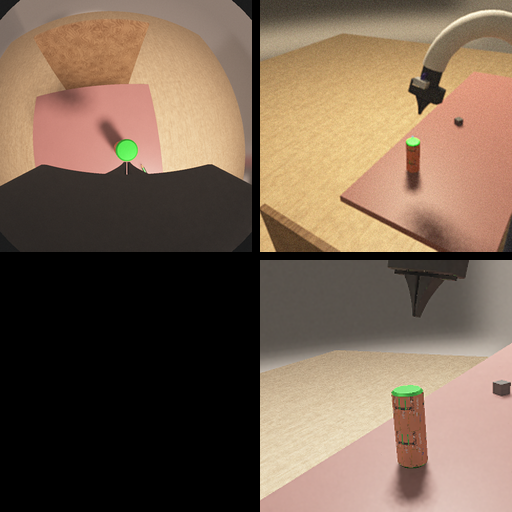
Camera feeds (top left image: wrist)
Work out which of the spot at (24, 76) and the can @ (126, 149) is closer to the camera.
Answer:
The can @ (126, 149) is closer.
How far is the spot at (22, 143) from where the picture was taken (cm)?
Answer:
It's about 98.8 centimeters away.
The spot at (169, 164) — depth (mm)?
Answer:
1280 millimeters.
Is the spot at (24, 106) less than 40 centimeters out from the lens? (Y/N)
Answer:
N.
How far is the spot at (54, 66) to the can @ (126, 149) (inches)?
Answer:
Somewhere around 25.9 inches.
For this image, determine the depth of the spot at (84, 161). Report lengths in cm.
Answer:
I'd estimate 33.0 centimeters.
